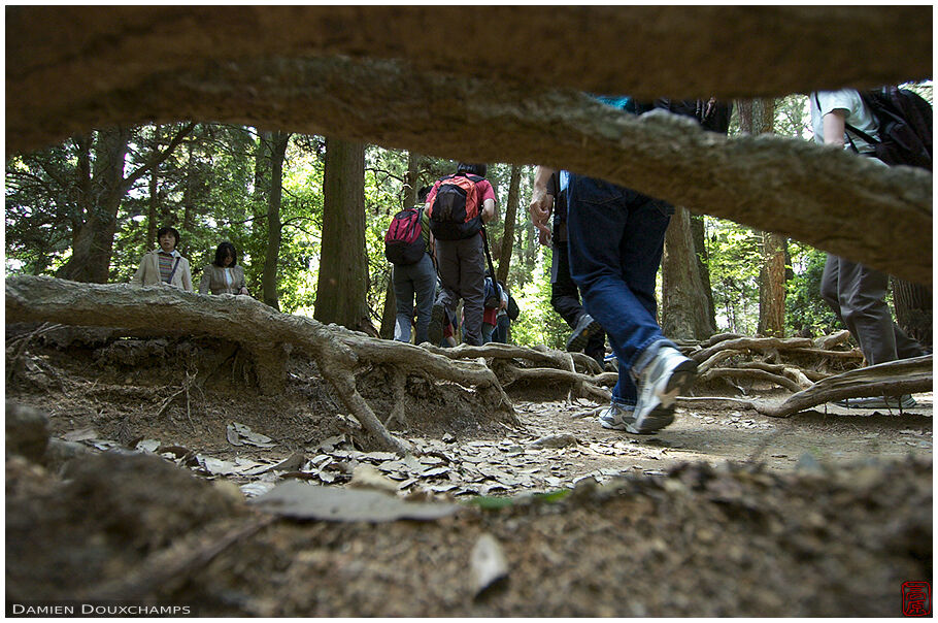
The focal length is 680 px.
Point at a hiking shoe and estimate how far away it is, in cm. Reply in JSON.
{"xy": [661, 389], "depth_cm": 184.4}
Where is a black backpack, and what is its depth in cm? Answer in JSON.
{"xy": [899, 127], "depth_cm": 230.8}
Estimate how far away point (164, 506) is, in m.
0.95
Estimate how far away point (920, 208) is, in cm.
111.2
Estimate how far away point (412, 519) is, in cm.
101.5
